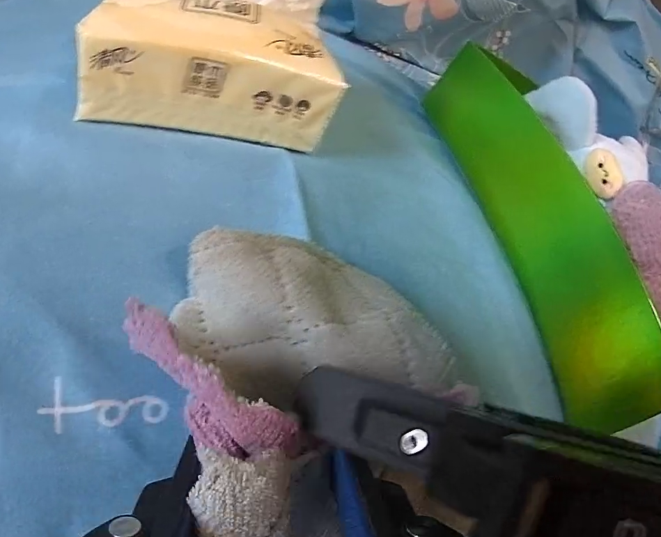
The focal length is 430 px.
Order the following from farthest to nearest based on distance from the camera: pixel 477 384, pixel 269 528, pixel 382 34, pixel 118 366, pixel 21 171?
pixel 382 34
pixel 477 384
pixel 21 171
pixel 118 366
pixel 269 528

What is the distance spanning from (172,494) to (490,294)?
195 millimetres

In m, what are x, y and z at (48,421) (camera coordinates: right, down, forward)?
(-0.082, 0.043, 0.100)

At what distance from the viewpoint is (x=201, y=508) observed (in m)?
0.077

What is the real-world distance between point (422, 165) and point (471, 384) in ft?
0.477

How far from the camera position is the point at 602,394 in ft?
0.605

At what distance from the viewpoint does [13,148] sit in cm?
14.9

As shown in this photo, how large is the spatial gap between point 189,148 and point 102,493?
0.150 meters

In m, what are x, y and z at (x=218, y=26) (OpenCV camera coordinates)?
(-0.046, -0.112, 0.168)

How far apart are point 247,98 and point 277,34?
0.118 feet

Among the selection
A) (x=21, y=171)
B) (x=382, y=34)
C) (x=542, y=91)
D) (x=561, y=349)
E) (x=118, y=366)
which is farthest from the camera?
(x=382, y=34)

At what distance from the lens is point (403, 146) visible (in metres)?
0.272

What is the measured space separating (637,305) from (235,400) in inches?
7.60

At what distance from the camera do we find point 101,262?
5.44 inches

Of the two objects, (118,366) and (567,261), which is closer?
(118,366)

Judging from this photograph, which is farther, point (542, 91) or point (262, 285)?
point (542, 91)

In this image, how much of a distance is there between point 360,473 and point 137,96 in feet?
0.584

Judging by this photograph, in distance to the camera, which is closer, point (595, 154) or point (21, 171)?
point (21, 171)

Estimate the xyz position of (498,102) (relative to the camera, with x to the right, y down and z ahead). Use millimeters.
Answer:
(113, -113, 257)

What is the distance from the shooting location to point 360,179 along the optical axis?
0.229 meters

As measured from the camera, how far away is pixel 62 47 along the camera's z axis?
20.6 cm

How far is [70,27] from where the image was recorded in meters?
0.222

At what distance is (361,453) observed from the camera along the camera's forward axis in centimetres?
8.8
